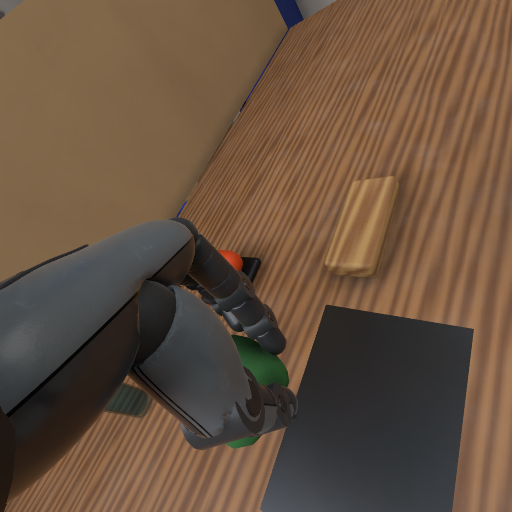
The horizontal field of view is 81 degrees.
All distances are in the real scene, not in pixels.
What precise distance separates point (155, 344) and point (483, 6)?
745 millimetres

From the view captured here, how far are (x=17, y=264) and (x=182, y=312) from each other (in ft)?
1.968

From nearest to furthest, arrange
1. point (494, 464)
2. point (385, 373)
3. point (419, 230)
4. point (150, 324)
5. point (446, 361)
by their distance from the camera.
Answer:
point (150, 324)
point (494, 464)
point (446, 361)
point (385, 373)
point (419, 230)

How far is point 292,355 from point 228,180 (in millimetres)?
468

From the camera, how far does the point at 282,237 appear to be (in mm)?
485

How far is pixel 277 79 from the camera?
0.867m

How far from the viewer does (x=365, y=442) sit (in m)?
0.270

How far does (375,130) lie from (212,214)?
357 millimetres

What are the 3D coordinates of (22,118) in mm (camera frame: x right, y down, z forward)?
(-414, -244, 527)

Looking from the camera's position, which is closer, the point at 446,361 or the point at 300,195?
the point at 446,361

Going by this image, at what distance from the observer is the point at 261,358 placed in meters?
0.166

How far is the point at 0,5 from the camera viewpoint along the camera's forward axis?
84.93 inches

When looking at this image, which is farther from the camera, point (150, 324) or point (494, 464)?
point (494, 464)

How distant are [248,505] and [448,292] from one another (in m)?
0.293

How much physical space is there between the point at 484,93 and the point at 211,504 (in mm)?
613

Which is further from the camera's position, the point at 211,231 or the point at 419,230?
the point at 211,231

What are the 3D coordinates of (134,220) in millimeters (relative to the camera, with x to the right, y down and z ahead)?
(-279, -81, 682)

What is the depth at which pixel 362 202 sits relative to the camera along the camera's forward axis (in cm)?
38.6

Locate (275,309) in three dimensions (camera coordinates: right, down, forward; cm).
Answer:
(2.7, 7.4, 41.3)

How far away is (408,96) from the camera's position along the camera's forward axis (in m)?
0.493

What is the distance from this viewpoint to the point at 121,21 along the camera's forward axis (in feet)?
2.115

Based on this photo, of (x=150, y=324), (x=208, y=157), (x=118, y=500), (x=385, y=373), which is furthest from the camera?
(x=208, y=157)

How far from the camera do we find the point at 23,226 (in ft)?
1.750
